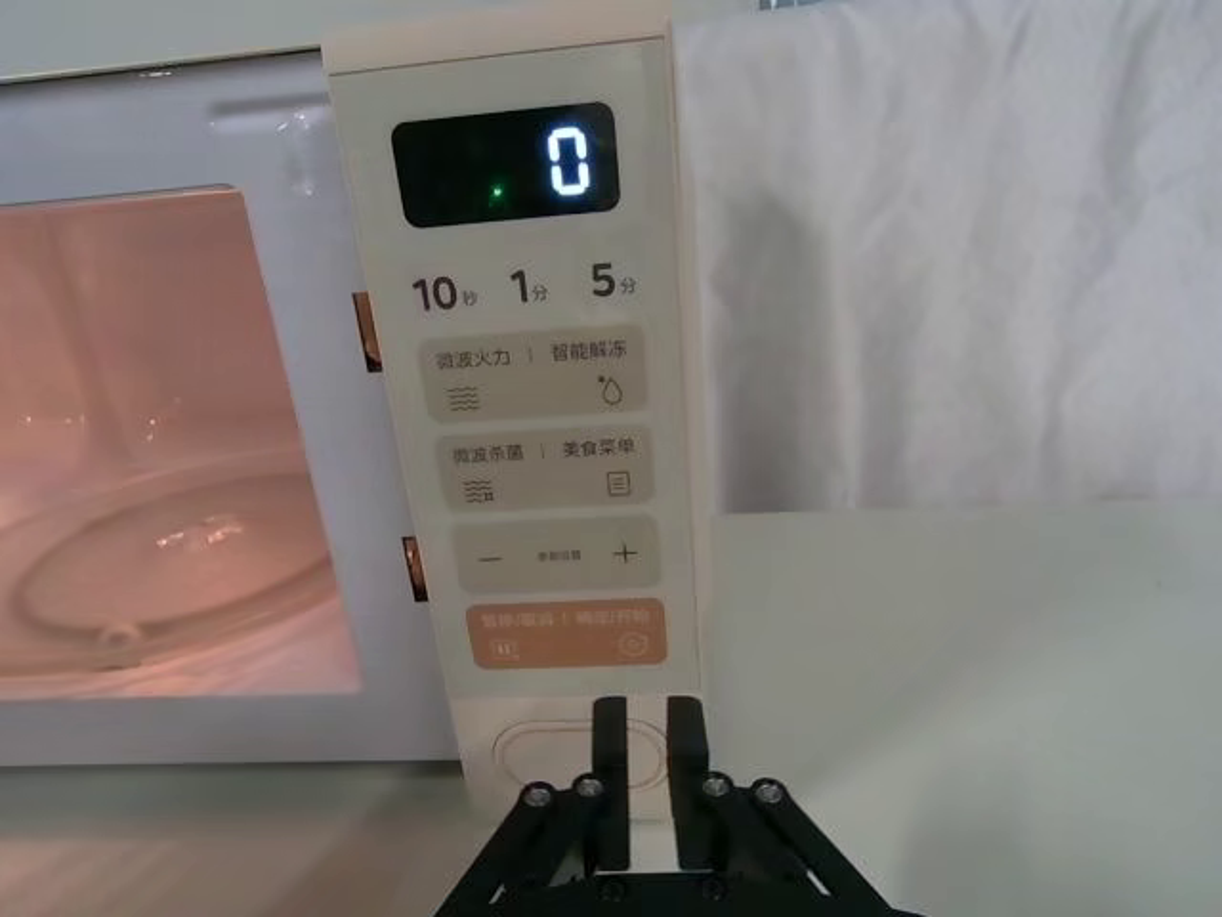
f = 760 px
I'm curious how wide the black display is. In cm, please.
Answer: 2.4
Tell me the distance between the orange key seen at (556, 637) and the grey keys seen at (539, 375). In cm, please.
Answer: 8.0
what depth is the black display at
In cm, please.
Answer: 17.6
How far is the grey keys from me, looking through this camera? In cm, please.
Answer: 19.5
